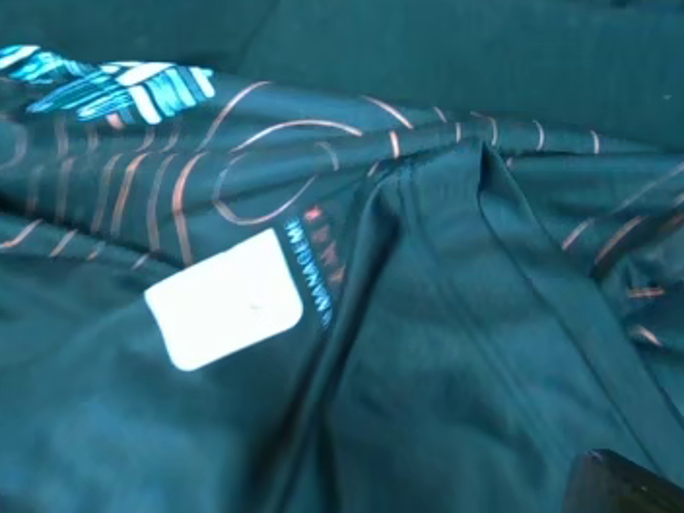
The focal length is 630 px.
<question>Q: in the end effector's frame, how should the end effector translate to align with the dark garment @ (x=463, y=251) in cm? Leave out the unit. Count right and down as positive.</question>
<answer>+4.7, -0.4</answer>
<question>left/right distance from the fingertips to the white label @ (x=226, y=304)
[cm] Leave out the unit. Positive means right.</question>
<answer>-1.4</answer>
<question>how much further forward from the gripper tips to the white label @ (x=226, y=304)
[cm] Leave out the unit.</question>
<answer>7.7</answer>
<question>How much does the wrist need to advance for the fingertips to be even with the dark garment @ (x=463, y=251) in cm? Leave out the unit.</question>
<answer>7.5</answer>
